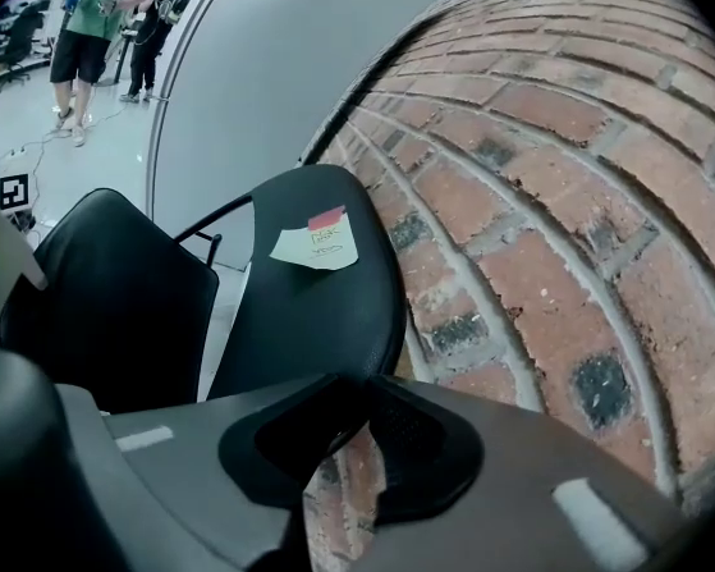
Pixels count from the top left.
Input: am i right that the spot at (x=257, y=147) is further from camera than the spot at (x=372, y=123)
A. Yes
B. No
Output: A
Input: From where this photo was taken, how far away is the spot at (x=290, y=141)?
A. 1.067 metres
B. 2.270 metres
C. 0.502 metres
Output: C
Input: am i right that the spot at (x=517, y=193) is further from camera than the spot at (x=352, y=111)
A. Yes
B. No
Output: B
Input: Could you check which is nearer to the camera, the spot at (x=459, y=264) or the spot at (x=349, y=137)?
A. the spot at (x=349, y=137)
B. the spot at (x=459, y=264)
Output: B
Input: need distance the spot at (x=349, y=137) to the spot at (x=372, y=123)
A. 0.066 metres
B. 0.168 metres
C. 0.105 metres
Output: C
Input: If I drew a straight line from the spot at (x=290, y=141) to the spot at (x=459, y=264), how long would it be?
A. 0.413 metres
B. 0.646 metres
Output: B
